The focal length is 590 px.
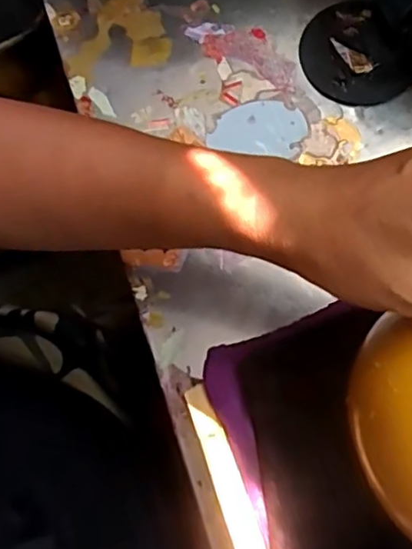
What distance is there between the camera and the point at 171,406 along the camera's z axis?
0.375 metres

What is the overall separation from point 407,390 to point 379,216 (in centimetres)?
6.8

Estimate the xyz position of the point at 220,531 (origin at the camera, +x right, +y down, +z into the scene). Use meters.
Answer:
(0.012, 0.130, 0.355)

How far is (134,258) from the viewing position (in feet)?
1.295

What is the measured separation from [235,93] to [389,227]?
0.247 m

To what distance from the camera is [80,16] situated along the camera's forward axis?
45.8 centimetres

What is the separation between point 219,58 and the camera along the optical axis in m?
0.429

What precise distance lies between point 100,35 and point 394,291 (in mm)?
345

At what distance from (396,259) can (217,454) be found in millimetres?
161

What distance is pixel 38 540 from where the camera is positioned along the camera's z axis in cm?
34.6

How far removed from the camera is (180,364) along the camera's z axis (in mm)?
381

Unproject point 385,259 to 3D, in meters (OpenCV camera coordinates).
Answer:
(0.065, -0.006, 0.211)

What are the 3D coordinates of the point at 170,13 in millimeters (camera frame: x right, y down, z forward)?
(-30, -208, 447)

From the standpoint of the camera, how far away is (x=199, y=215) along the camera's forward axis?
256mm

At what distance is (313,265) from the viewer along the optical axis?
0.763ft

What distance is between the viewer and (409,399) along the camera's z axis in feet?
0.744
